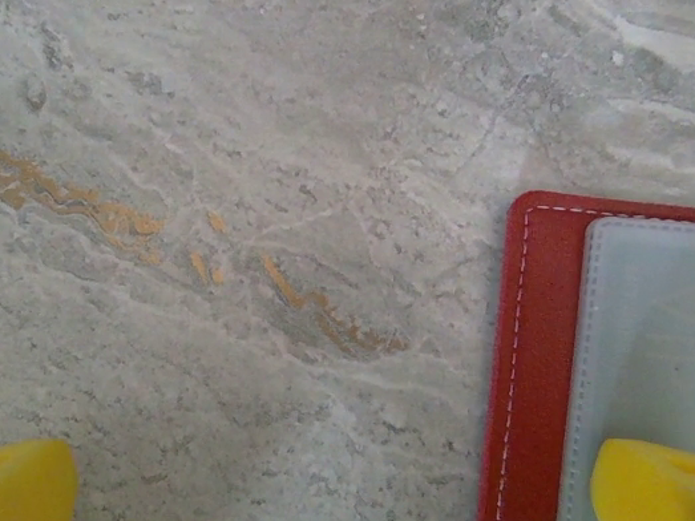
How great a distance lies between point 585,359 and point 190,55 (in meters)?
0.10

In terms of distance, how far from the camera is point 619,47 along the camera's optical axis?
11.0cm

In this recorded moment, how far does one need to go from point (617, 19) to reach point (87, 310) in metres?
0.12

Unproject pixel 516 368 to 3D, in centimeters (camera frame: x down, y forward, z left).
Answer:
(2.1, 10.2, -3.3)

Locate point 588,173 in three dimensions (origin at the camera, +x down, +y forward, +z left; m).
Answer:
(-0.018, 0.107, -0.048)

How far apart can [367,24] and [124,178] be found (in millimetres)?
60

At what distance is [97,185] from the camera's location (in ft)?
0.35

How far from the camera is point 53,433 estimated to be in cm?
10.1

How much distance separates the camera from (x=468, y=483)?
0.334 feet

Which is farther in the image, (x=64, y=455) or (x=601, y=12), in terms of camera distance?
(x=601, y=12)

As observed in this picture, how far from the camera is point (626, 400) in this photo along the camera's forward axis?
0.338ft

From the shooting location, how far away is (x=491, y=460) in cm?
10.1

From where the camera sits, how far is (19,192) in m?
0.10

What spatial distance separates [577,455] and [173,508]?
80mm

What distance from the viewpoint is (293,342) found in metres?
0.10

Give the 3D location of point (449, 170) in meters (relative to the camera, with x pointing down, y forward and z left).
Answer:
(-0.018, 0.107, -0.021)

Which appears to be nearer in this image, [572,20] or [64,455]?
[64,455]

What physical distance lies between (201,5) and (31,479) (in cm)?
9.5

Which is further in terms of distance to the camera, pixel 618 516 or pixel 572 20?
pixel 572 20

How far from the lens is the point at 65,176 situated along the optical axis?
10.5cm
